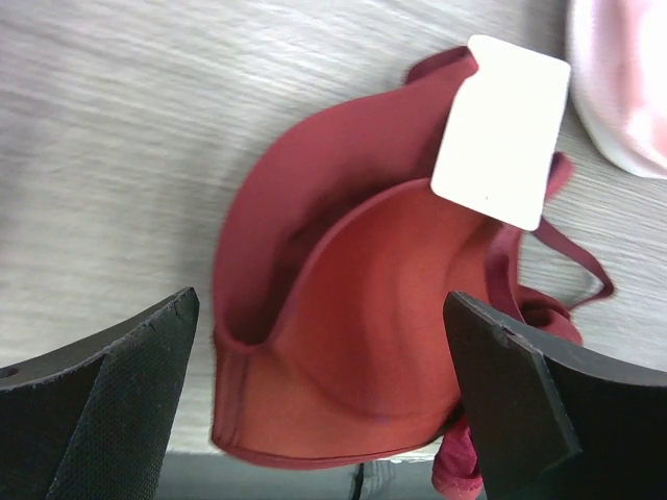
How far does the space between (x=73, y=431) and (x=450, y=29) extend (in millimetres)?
228

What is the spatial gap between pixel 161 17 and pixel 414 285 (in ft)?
0.510

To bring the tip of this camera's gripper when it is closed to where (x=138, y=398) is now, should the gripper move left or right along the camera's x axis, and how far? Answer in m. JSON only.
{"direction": "left", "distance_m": 0.046}

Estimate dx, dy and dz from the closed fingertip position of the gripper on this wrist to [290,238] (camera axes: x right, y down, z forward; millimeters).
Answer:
(-14, -24, 9)

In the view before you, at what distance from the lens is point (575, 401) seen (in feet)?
0.240

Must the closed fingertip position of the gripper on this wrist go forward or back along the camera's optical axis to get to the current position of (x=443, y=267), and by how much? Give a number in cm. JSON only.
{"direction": "forward", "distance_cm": 3.4}

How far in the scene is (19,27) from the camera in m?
0.153

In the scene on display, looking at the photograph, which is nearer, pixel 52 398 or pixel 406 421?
pixel 52 398

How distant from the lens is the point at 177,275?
0.175 meters

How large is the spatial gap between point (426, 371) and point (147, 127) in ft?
0.518

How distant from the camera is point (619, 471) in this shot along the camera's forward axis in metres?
0.066

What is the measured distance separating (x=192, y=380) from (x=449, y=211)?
0.134 metres

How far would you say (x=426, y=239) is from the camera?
0.177 m

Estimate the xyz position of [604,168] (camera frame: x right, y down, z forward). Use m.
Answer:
(0.165, -0.051, 0.247)

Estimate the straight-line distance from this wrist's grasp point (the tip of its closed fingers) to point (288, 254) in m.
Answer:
0.024

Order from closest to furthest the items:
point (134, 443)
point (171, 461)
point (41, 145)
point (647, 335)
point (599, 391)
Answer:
point (599, 391), point (134, 443), point (41, 145), point (171, 461), point (647, 335)

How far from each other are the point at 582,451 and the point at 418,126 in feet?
0.427

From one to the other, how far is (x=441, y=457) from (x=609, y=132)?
19.0 cm

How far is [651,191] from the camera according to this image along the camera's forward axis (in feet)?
0.855

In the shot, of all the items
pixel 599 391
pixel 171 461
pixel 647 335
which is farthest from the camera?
pixel 647 335

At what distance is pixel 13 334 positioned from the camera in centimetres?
15.8

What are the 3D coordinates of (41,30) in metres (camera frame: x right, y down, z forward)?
(-0.112, -0.085, 0.155)

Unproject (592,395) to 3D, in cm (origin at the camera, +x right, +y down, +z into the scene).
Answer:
(4.4, 2.4, 6.9)

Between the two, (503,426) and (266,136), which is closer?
(503,426)

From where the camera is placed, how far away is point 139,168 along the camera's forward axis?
169mm

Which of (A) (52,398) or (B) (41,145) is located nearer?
(A) (52,398)

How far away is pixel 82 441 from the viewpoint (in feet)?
0.257
